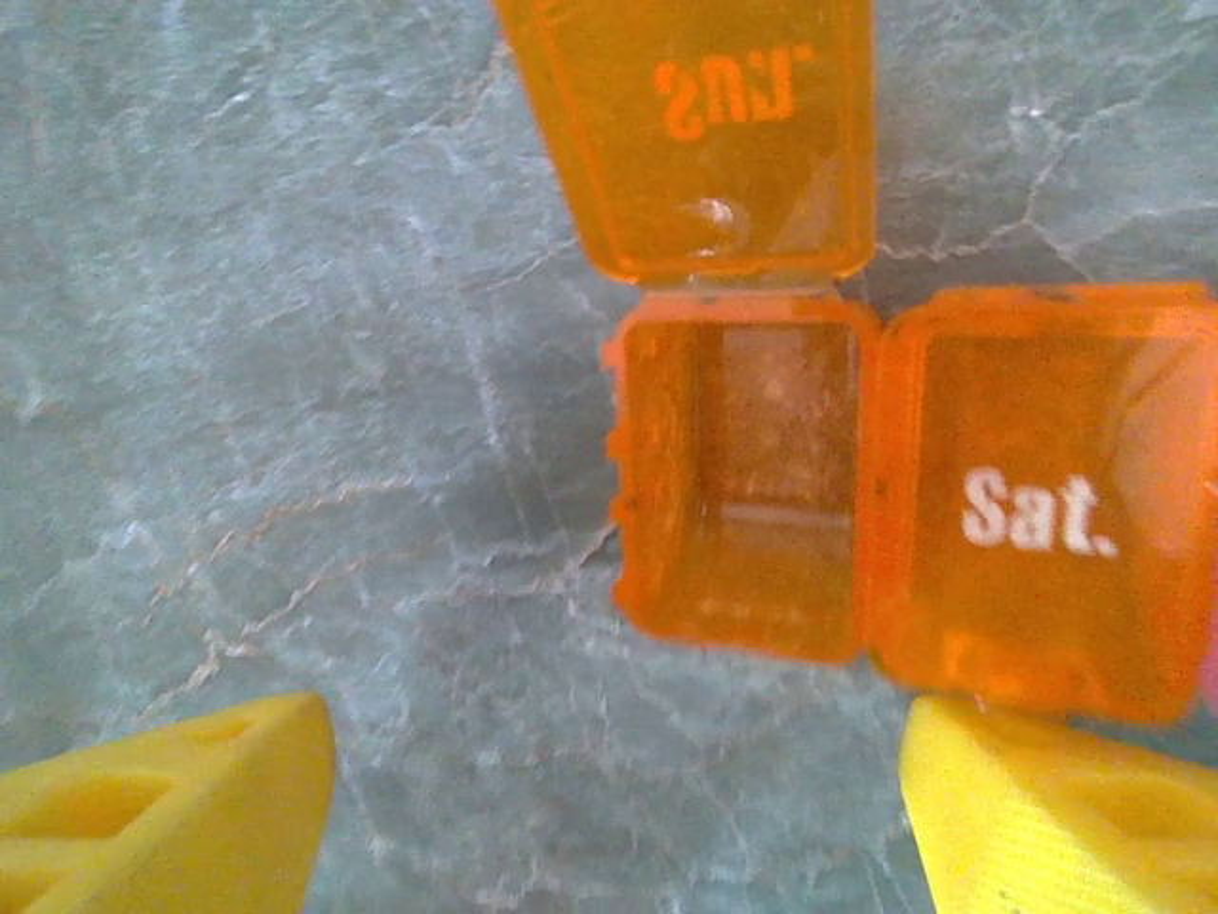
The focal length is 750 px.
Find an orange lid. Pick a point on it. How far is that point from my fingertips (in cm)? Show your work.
Where the fingertips would meet: pixel (619, 730), depth ≈ 9.3 cm
Orange lid: pixel (708, 128), depth ≈ 6.0 cm
Forward = object depth − fingertip depth = 6.0 − 9.3 = -3.3 cm
Right of the fingertips ≈ 0.7 cm
Down from the fingertips ≈ -6.1 cm
Total distance = √(forward² + right² + down²) = √((-3.3)² + 0.7² + (-6.1)²) = 7.0 cm
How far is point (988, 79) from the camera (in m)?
0.081
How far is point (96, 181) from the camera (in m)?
0.138
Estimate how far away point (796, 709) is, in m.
0.106
